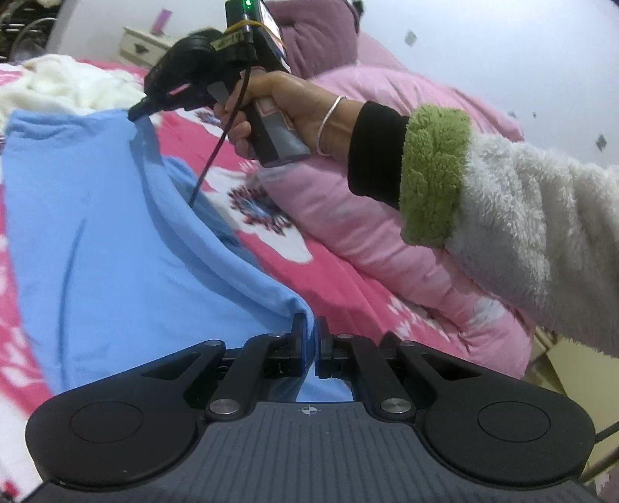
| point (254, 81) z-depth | 21 cm |
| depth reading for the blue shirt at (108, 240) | 18 cm |
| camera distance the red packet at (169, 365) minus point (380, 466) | no red packet in view |
